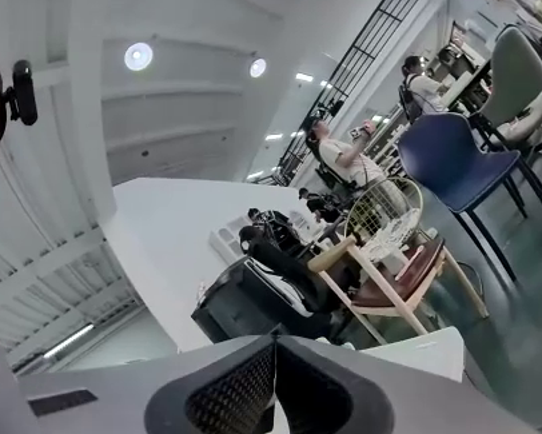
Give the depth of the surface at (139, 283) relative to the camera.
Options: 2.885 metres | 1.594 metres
1.594 metres
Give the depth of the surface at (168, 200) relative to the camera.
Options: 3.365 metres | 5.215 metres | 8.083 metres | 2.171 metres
3.365 metres
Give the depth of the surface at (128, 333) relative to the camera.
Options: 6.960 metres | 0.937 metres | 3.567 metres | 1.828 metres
3.567 metres
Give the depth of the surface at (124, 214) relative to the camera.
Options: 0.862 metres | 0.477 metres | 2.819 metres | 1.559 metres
2.819 metres
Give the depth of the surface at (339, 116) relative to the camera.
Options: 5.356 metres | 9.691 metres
5.356 metres
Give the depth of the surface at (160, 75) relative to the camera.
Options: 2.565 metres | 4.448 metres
4.448 metres
